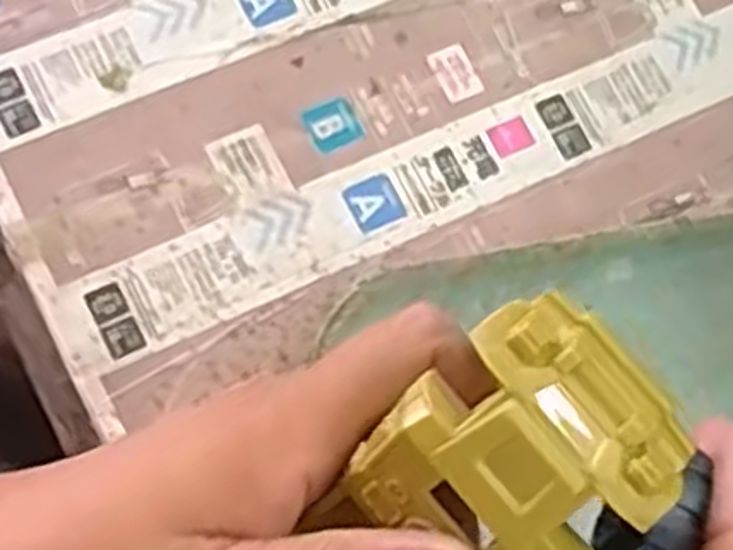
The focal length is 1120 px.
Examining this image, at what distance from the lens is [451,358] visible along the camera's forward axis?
26.1 centimetres

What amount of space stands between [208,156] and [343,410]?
0.208 metres

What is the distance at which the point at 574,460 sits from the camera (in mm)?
220

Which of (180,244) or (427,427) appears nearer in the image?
(427,427)

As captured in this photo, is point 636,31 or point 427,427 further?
point 636,31

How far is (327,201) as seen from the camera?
43.7 centimetres

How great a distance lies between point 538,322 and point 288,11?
269 millimetres

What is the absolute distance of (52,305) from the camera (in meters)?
0.418

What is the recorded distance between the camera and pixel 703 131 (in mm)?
455

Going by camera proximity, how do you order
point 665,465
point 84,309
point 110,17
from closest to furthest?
point 665,465 < point 84,309 < point 110,17

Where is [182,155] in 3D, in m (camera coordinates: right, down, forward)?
(-0.069, -0.045, 0.439)

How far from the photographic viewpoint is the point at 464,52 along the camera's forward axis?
0.460 metres

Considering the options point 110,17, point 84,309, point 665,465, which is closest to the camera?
point 665,465

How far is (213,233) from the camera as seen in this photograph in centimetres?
42.9

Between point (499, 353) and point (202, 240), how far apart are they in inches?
8.69

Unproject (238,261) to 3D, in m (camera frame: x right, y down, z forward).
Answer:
(-0.047, -0.005, 0.425)

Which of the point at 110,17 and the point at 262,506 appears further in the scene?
the point at 110,17

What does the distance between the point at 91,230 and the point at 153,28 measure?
0.088 metres

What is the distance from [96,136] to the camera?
441 mm

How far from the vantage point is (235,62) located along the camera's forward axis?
455 mm

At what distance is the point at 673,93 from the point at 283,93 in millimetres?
160

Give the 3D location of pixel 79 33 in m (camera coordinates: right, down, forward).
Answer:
(-0.110, -0.093, 0.456)

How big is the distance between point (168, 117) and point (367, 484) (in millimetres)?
240
